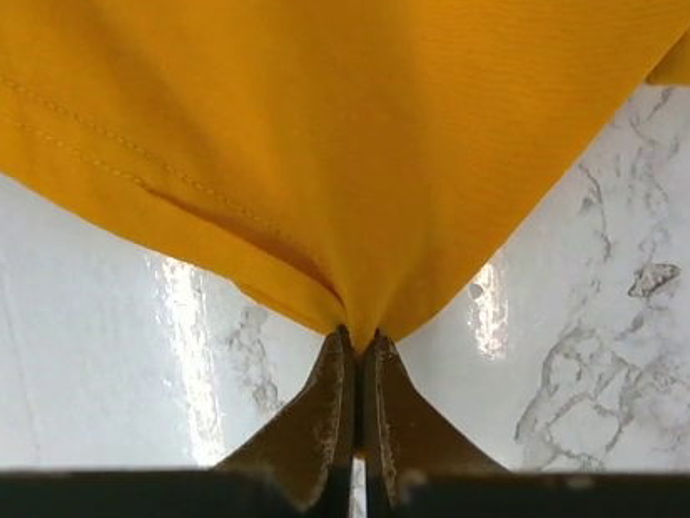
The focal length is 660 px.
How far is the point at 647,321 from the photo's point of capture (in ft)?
0.522

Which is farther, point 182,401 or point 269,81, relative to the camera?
point 182,401

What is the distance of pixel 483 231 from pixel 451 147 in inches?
0.82

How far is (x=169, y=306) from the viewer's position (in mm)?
163

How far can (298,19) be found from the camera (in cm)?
14.2

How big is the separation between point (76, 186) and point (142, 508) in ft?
0.427

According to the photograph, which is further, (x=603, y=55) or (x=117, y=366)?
(x=117, y=366)

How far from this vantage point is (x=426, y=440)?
0.284 ft

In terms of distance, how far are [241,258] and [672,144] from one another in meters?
0.105

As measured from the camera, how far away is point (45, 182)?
0.494ft

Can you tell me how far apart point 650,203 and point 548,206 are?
2.5 cm

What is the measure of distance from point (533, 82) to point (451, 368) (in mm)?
71

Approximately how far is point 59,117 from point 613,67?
4.81 inches

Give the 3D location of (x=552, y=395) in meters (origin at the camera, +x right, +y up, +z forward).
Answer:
(0.053, -0.035, 0.164)

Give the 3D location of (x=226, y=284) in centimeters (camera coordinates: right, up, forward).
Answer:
(-2.9, -0.6, 16.1)

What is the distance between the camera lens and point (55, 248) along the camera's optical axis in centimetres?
16.1

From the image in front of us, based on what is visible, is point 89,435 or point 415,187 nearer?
point 415,187

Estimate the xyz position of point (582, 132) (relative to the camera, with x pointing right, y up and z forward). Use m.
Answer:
(0.053, 0.028, 0.145)

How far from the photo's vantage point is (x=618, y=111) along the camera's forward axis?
0.149 m

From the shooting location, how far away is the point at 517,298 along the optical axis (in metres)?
0.159

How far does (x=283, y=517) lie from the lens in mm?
41
